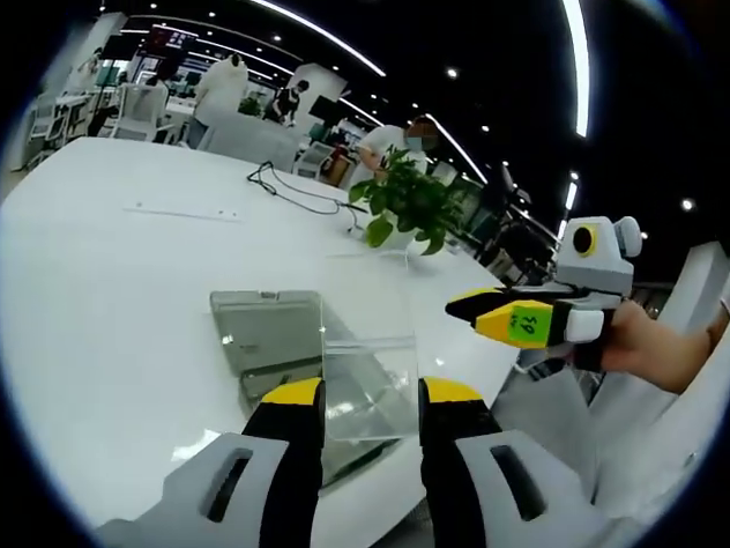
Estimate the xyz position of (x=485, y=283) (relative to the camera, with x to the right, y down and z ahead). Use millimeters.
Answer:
(658, 54, 1212)

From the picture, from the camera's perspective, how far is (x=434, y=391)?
90 mm

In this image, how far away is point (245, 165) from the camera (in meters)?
0.844

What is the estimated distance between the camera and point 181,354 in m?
0.188

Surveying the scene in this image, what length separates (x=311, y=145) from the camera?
2.500 metres

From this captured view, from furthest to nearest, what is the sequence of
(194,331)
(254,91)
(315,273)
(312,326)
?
(254,91) → (315,273) → (312,326) → (194,331)

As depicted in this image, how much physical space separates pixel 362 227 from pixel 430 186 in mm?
314

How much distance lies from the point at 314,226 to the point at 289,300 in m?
0.377

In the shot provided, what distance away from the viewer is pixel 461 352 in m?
0.479

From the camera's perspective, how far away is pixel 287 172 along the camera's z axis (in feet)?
3.556

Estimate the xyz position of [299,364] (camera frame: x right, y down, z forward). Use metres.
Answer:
(-0.065, 0.090, 0.225)

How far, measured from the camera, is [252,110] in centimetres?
224.5

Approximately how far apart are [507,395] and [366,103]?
230.23 inches

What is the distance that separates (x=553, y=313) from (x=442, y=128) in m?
5.605

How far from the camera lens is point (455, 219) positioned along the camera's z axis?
0.650 m

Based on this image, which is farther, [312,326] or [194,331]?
[312,326]

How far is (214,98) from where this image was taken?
134.9 cm

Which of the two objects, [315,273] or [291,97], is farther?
[291,97]

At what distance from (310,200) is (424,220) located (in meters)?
0.426

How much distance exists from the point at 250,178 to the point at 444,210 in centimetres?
62.3

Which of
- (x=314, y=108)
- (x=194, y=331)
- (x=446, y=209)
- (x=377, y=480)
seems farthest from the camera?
(x=314, y=108)

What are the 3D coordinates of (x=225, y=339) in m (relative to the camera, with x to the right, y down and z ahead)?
(-0.139, 0.065, 0.208)
